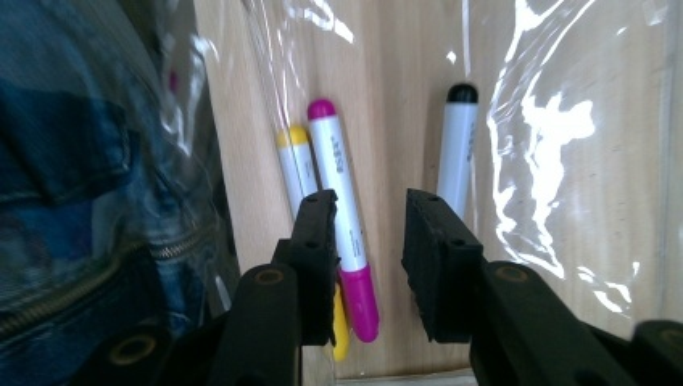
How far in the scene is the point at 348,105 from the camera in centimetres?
17.9

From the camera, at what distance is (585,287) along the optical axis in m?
0.20

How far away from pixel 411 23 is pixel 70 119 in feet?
0.64

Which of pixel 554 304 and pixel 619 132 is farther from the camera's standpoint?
pixel 619 132

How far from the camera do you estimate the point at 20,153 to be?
0.18m

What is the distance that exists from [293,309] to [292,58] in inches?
5.70

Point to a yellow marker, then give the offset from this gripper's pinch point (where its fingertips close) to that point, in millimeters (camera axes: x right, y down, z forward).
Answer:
[293,169], offset (-33, -18, 67)

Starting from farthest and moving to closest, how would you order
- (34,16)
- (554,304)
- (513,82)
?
(34,16) > (513,82) > (554,304)

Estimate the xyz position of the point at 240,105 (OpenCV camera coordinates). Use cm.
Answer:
(-5.2, -4.6, 18.2)

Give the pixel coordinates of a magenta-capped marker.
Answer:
[342, 200]

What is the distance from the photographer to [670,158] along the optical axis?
0.18m

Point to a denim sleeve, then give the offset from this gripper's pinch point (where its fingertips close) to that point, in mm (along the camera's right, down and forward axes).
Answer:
(73, 161), offset (-159, -24, 83)

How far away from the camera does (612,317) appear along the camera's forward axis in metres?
0.20

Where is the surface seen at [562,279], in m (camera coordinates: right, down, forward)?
(0.125, 0.049, 0.195)

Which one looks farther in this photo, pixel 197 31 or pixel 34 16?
pixel 34 16

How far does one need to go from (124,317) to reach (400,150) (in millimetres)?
185

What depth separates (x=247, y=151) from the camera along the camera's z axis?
0.19 metres

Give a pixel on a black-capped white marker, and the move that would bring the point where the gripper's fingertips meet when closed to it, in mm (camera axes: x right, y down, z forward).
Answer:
(456, 151), offset (46, -26, 55)

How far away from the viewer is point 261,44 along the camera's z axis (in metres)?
0.17

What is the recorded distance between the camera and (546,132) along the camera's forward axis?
0.580 ft

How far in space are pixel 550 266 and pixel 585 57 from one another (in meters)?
0.11
